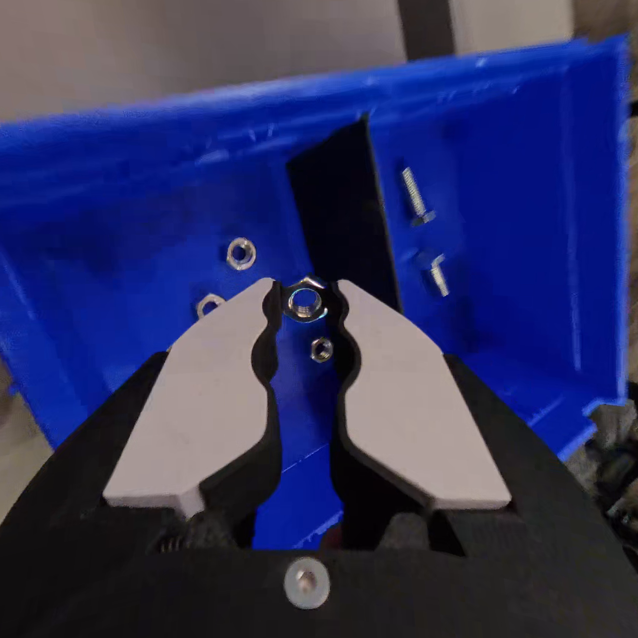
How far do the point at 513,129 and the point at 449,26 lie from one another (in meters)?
0.091

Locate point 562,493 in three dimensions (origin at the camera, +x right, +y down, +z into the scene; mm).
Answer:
(40, 29, 67)

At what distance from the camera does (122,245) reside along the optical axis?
0.183 metres

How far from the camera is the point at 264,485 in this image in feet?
0.246

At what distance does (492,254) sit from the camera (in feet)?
0.947

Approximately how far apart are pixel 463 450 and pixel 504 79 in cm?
19.0

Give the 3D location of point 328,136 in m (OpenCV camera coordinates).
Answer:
(0.004, -0.084, 0.176)

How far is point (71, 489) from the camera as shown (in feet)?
0.210

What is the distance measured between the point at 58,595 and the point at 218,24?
23.1 centimetres

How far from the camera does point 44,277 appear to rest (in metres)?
0.166

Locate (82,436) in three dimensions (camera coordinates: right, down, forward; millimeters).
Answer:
(-45, 22, 73)

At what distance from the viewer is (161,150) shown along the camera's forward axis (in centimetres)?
11.9

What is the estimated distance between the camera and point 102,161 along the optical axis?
0.364 feet

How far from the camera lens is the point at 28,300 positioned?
0.432ft

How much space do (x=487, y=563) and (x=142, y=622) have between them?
0.152 feet

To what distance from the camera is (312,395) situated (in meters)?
0.259
